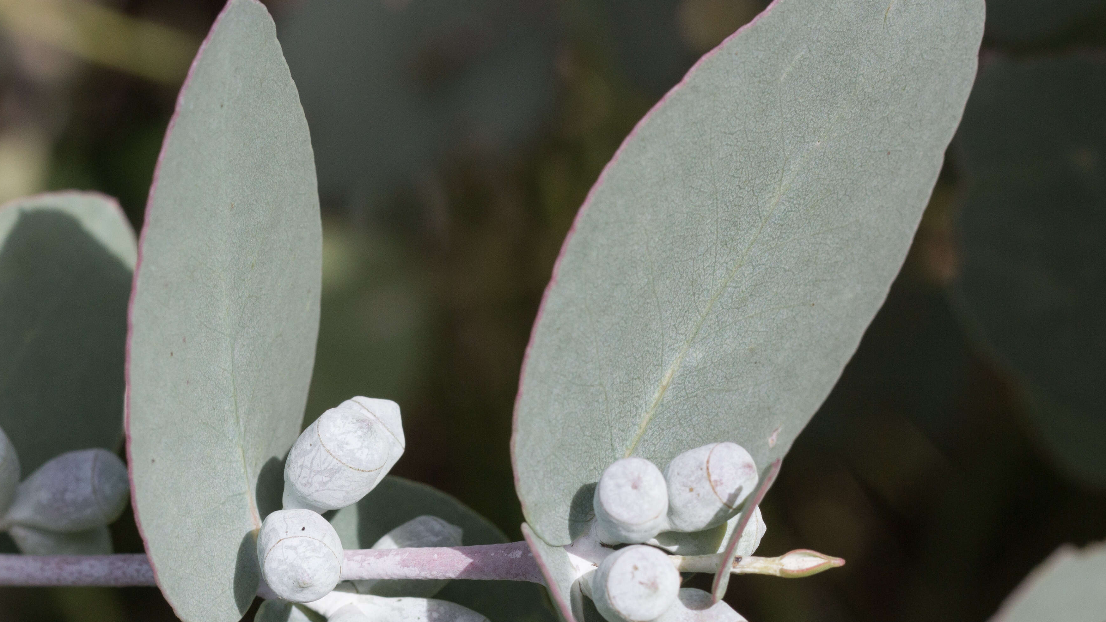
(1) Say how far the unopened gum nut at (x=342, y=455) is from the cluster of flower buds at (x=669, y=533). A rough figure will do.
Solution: 23 mm
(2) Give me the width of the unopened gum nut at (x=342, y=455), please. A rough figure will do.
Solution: 6 mm
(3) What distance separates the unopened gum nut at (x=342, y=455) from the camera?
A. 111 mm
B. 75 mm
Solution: A
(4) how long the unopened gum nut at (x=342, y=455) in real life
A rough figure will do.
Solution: 10 mm
